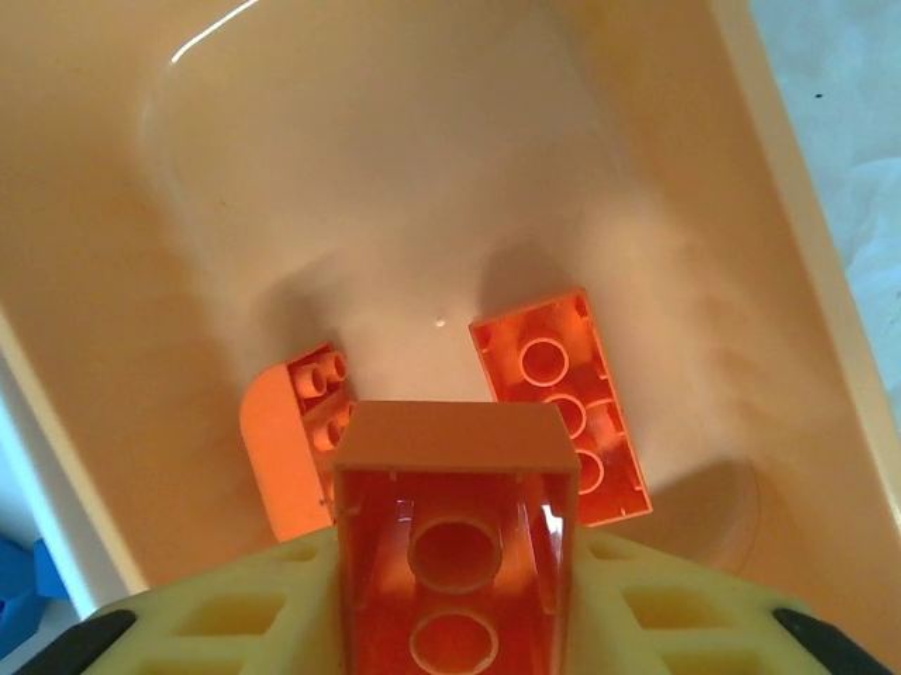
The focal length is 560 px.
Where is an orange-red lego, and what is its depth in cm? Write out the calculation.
Pixel: (458, 491)
Edge pixels: (339, 538), (570, 538)
Apparent span = 570 − 339 = 231 px
Actual span ≈ 3.1 cm
Depth = focal length × actual span / apparent span = 560 × 3.1 / 231 = 7.5 cm
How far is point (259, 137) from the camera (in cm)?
17.0
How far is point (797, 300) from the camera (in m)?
0.104
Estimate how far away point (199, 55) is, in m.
0.167
